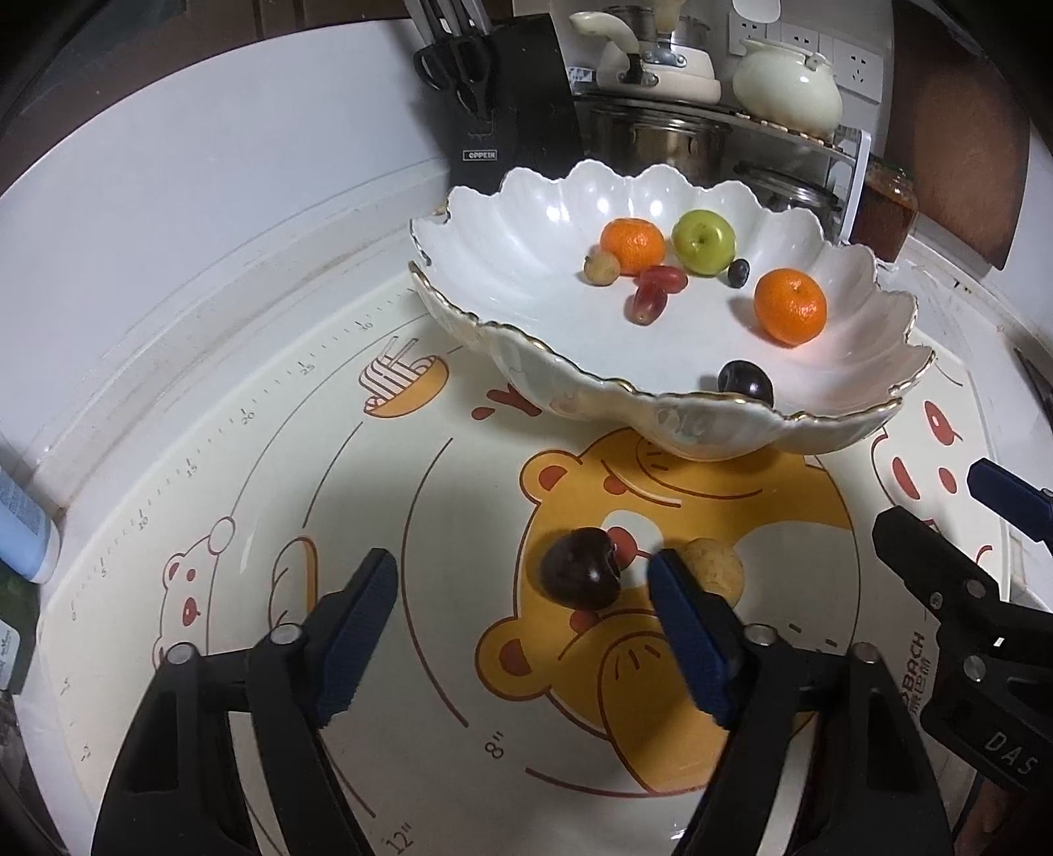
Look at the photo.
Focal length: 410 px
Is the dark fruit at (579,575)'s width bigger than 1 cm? yes
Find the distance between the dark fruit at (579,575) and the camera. Estimated at 11.8 cm.
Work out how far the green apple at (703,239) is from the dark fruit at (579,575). Close to 23.6 cm.
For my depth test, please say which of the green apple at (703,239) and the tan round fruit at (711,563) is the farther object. I'd go with the green apple.
